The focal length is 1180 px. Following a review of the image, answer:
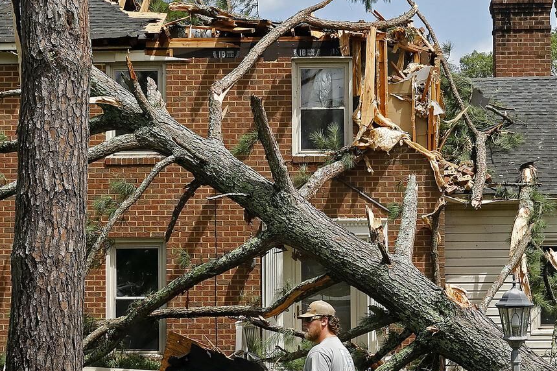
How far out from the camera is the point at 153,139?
40.6 ft

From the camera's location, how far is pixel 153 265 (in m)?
17.6

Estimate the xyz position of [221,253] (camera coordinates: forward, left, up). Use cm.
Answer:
(1717, 83, -99)

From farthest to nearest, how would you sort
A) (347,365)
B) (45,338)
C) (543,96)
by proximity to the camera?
(543,96) > (45,338) > (347,365)

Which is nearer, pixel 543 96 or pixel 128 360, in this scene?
pixel 128 360

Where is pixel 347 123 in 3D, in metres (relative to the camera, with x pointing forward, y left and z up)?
(17.19, -1.01, 0.91)

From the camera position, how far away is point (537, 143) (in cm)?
1935

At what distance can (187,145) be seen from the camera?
12.4 m

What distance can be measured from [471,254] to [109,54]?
6173mm

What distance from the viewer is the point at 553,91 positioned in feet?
68.3

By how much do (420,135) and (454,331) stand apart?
6588mm

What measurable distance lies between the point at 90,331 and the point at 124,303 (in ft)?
12.4

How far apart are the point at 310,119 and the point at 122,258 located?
3478mm

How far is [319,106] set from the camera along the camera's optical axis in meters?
17.3

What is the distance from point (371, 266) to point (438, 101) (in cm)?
638

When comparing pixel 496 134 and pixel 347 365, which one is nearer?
pixel 347 365

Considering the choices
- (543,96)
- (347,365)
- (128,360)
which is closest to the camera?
(347,365)

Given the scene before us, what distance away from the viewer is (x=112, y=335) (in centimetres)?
1285

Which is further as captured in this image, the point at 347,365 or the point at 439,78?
the point at 439,78

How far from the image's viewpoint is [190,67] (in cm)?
1733

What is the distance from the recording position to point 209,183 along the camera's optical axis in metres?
12.6

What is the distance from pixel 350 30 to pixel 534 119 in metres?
4.89

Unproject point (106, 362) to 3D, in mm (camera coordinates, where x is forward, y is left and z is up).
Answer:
(16236, 2363, -2435)
